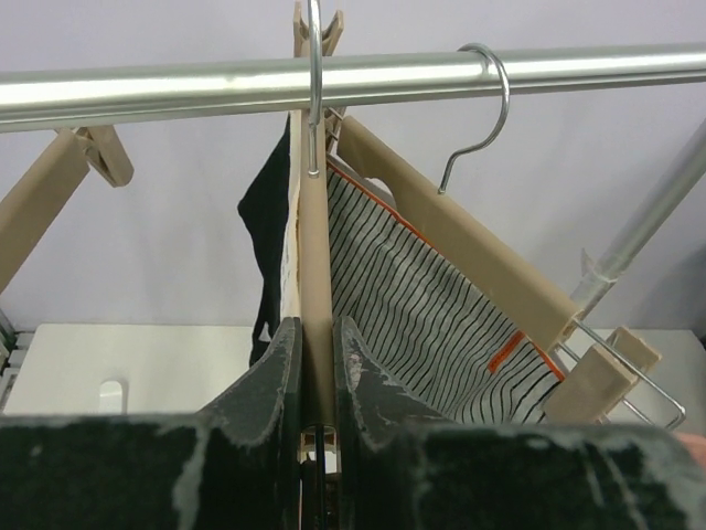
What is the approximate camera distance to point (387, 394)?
89 millimetres

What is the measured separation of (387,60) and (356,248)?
0.355ft

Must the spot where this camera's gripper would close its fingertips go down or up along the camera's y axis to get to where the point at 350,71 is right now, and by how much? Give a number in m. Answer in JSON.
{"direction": "up", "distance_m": 0.098}

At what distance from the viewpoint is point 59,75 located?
0.164 metres

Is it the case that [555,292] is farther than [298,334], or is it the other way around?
[555,292]

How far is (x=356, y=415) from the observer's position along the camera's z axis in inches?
3.03

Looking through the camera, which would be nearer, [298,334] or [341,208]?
[298,334]

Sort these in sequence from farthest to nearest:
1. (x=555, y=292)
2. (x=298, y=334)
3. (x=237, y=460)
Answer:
(x=555, y=292) → (x=298, y=334) → (x=237, y=460)

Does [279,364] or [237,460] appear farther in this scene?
[279,364]

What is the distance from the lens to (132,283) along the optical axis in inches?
25.32

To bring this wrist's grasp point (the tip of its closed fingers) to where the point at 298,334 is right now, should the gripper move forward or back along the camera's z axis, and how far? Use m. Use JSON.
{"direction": "back", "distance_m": 0.023}

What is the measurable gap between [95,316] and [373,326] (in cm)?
56.4

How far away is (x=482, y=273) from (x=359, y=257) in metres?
0.071

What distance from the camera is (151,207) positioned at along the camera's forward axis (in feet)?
1.827

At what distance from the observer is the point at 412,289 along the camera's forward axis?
10.86 inches

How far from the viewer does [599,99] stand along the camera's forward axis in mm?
527

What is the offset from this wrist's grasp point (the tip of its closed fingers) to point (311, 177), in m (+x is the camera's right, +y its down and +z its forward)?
(-0.006, -0.052, 0.030)

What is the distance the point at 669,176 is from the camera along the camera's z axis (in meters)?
0.343

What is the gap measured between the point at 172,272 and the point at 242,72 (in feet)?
1.660

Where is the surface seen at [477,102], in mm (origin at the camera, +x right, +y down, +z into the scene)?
(131, -174, 515)

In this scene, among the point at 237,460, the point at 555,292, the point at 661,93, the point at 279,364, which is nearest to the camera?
the point at 237,460

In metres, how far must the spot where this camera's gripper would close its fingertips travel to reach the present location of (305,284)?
0.014

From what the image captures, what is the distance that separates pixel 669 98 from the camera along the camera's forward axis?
534mm

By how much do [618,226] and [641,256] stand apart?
0.290 ft

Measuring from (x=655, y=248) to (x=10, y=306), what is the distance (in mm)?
935

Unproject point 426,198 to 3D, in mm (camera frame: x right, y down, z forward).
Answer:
(39, -36, 260)

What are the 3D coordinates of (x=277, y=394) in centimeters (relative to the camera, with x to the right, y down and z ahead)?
(-1.4, 2.4, 8.8)
